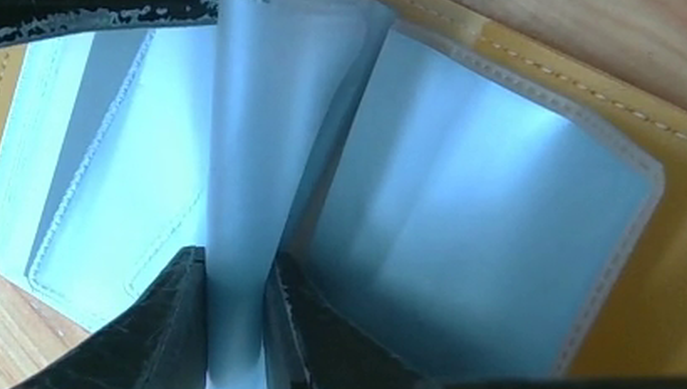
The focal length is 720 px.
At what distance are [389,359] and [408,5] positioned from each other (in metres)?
0.07

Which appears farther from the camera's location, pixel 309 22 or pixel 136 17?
pixel 309 22

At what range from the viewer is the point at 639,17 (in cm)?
12.3

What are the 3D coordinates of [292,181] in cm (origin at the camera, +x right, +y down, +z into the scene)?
(-1.0, -0.2, 13.2)

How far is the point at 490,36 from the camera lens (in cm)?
13.1

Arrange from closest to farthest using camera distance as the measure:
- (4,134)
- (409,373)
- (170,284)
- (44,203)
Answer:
(409,373) < (170,284) < (44,203) < (4,134)

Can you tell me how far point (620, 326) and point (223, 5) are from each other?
0.09 meters

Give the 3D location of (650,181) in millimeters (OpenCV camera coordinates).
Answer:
(44, -2, 110)

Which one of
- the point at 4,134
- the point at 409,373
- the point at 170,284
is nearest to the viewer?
the point at 409,373

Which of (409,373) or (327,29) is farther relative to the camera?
(327,29)

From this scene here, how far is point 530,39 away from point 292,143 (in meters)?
0.04

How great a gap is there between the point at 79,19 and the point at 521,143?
7.0 centimetres

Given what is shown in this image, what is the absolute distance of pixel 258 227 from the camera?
13.4 centimetres

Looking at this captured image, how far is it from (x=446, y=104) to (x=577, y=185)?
24mm

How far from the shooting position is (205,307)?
0.13 meters

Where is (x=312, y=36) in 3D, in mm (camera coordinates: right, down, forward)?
(-6, -27, 123)

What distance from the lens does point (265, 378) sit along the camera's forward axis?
0.14 m

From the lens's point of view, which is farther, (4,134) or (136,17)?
(4,134)

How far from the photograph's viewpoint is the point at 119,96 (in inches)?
5.66

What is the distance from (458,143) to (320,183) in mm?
26

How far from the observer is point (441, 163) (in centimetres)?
12.4

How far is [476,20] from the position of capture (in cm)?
13.2

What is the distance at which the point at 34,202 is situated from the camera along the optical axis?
0.504 ft
